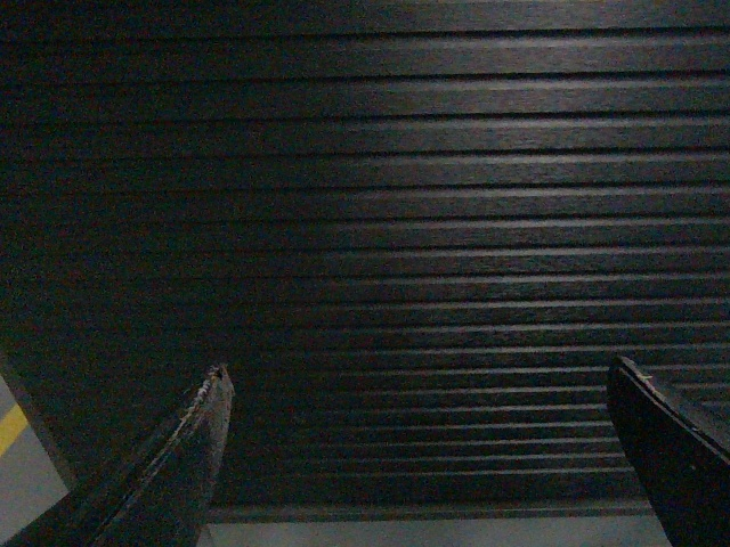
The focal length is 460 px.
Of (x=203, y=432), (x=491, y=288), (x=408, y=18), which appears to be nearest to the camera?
(x=203, y=432)

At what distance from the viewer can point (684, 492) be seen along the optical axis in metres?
0.08

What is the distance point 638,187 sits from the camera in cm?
30.5

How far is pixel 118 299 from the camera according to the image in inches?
13.36

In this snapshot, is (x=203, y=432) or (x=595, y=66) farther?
(x=595, y=66)

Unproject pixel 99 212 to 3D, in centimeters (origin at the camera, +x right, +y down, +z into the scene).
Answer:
(-18.6, -4.8, 30.6)

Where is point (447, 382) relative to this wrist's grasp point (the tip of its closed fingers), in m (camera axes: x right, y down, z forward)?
(0.051, 0.061, 0.289)

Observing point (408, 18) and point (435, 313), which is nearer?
point (408, 18)

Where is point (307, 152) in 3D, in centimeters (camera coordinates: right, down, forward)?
(-4.3, -8.3, 28.8)

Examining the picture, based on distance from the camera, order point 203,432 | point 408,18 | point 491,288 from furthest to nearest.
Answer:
point 491,288 > point 408,18 > point 203,432

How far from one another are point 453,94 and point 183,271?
0.721 ft

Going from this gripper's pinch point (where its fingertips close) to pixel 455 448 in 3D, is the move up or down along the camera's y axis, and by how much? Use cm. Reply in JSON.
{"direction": "down", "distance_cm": 13.3}

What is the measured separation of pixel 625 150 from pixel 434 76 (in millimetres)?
134

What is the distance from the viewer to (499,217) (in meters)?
0.32

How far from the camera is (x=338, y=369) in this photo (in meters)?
0.38

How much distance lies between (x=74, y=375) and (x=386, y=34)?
0.35 meters

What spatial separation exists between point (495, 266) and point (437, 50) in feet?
0.49

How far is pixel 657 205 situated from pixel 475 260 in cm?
12.7

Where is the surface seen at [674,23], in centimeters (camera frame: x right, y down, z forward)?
(16.5, -14.5, 25.5)

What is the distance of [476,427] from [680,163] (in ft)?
0.87

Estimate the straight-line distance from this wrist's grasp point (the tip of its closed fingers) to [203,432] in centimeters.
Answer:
4.4

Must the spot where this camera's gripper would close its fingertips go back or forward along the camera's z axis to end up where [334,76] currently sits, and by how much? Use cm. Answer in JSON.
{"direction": "forward", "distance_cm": 16.7}

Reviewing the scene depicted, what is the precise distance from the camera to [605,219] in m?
0.32

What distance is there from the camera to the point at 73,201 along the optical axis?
0.30 m

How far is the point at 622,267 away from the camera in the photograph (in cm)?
33.4

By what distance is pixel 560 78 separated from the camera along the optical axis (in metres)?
0.27

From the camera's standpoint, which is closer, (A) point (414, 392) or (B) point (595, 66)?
(B) point (595, 66)
